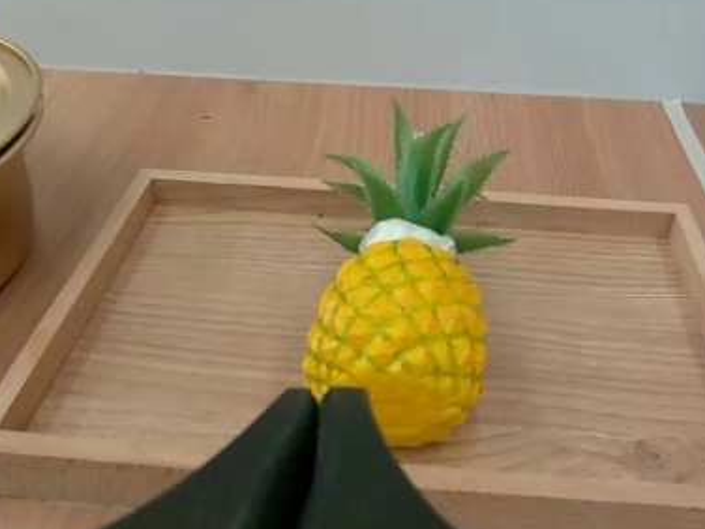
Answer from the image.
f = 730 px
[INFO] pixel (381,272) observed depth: 233 mm
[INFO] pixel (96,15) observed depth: 467 mm
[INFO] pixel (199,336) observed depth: 292 mm
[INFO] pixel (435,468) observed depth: 225 mm
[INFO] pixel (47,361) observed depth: 270 mm
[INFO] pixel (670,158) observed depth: 402 mm
